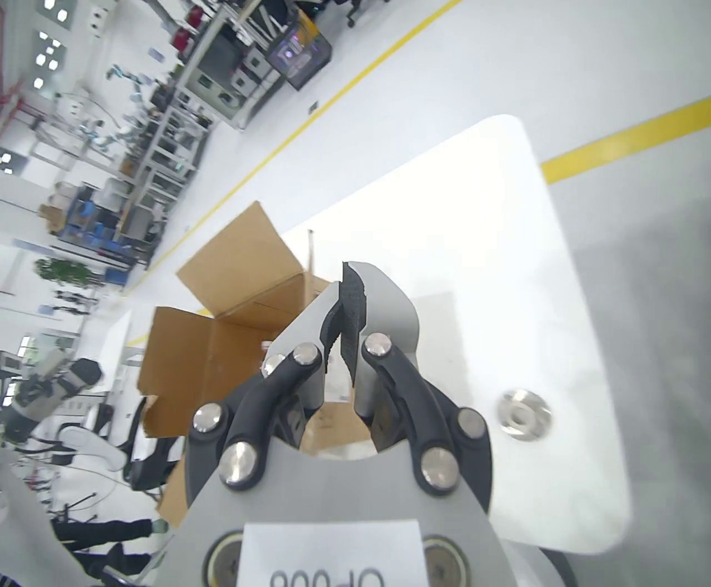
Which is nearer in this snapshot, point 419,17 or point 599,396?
point 599,396

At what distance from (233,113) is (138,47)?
336.2 centimetres

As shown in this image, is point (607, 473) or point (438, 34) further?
point (438, 34)

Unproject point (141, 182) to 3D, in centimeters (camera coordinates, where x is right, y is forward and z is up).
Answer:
(-344.7, 435.8, 170.0)

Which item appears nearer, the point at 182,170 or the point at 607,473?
the point at 607,473

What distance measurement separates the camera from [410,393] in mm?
72

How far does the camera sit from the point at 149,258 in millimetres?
4617

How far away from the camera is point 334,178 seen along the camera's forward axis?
1.77 m

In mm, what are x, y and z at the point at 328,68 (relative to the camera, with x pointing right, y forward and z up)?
(-164, 2314, 1925)

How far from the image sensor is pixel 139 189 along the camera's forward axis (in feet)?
14.23

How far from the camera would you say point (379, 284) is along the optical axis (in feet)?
0.35

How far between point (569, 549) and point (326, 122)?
2.40 m

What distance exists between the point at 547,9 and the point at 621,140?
0.87 metres

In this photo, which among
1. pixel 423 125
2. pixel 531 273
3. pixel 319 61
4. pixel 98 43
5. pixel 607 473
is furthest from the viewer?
pixel 98 43

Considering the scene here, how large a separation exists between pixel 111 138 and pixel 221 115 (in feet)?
7.51

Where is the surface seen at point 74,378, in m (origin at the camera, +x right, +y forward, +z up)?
(-0.488, 0.449, -0.172)

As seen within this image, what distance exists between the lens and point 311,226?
0.71 metres

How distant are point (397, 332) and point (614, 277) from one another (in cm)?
98.0

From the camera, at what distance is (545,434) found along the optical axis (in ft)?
0.93

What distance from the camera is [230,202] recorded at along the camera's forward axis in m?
2.89

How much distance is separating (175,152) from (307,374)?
5.52 meters

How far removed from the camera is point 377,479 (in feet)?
0.18

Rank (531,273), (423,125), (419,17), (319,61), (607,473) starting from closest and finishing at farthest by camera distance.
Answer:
1. (607,473)
2. (531,273)
3. (423,125)
4. (419,17)
5. (319,61)
